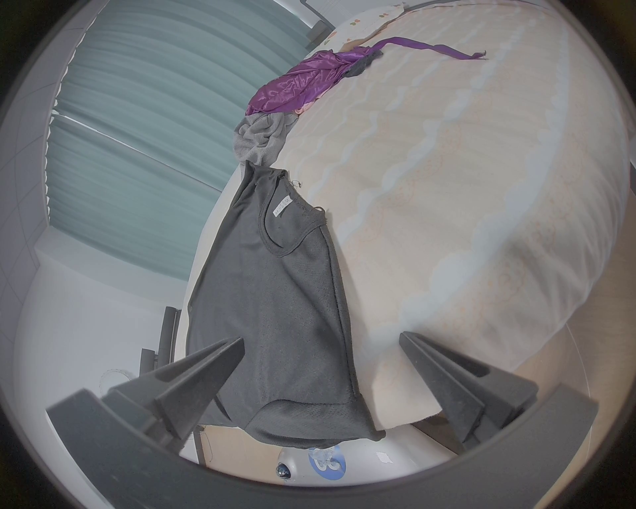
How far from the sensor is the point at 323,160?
0.20 meters

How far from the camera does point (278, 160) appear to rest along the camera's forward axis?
32.4 centimetres

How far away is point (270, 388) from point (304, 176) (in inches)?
9.41

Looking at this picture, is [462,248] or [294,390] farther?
[294,390]

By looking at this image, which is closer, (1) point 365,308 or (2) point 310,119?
(1) point 365,308

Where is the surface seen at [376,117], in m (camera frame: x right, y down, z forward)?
(0.063, -0.150, 0.152)

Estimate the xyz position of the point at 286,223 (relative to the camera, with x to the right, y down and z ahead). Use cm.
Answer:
(-3.9, -3.8, 20.7)

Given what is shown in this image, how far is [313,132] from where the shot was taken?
0.26 m

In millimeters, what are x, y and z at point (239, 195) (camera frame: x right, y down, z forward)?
(-178, -134, 357)

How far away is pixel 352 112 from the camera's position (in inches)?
7.58

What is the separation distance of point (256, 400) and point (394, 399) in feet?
0.44

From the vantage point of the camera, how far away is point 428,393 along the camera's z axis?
0.06 meters

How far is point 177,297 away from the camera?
6.897ft

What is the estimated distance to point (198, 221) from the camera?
1717 millimetres

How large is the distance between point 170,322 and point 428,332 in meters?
2.67

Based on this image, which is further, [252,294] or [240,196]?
[240,196]

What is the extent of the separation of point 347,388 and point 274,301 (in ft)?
0.34

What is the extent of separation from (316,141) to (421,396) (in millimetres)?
301

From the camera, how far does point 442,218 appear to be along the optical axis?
0.08m

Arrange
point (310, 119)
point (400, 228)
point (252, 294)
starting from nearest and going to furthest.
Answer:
point (400, 228) → point (252, 294) → point (310, 119)

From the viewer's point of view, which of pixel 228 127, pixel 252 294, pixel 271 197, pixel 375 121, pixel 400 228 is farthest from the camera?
pixel 228 127

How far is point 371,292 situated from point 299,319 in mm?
62

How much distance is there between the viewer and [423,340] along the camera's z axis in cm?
6.7
